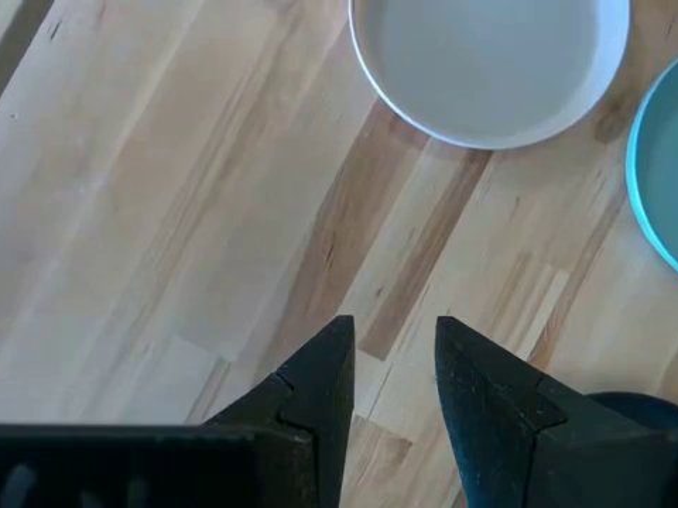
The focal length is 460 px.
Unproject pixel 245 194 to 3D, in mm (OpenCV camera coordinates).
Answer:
(-63, -40, 311)

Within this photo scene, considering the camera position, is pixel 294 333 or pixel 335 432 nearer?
pixel 335 432

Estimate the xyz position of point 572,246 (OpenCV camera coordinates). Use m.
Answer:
(0.164, -0.005, 0.312)

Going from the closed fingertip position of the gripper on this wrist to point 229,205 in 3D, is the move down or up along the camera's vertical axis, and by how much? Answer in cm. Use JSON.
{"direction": "up", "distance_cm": 5.3}

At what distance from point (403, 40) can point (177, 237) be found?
0.204 metres

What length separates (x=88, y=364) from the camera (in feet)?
1.007

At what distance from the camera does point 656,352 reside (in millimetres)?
311

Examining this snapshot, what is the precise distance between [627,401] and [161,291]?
318 millimetres

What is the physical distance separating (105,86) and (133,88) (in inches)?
0.73

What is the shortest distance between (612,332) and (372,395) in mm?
175

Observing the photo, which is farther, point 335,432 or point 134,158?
point 134,158

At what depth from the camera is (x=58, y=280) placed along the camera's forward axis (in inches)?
12.13

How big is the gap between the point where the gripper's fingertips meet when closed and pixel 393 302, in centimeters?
20.3

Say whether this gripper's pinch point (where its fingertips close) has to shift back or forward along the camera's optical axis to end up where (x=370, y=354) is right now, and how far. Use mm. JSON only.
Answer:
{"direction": "forward", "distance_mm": 200}

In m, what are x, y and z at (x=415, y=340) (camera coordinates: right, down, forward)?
(0.053, 0.059, 0.309)

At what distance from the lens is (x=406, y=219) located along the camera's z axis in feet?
1.022

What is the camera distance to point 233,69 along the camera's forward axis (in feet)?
1.026

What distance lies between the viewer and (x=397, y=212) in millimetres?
311

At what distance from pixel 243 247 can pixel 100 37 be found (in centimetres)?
17.0

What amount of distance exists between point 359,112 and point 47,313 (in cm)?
24.7

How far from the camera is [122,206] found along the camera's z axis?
0.310 m

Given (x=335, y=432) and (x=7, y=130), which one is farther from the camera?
(x=7, y=130)

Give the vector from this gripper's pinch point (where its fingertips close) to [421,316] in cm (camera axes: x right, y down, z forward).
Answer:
(4.2, 2.3, 20.1)

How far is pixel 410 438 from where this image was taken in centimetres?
30.8

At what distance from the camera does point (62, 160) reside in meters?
0.310
